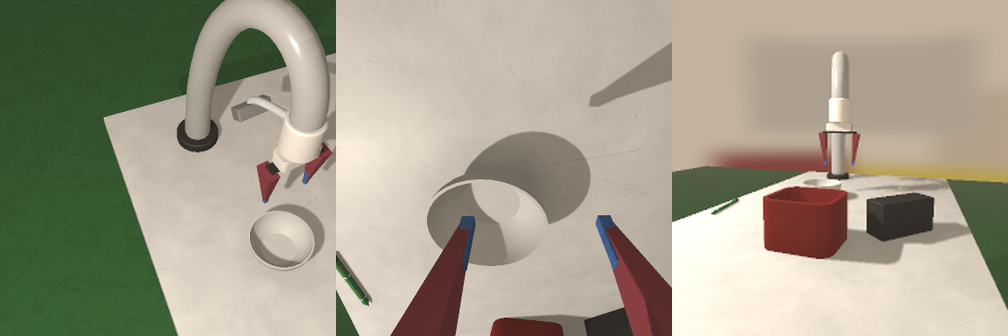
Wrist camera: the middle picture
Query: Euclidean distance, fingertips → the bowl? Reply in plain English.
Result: It measures 12.1 cm.
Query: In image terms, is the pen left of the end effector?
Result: Yes
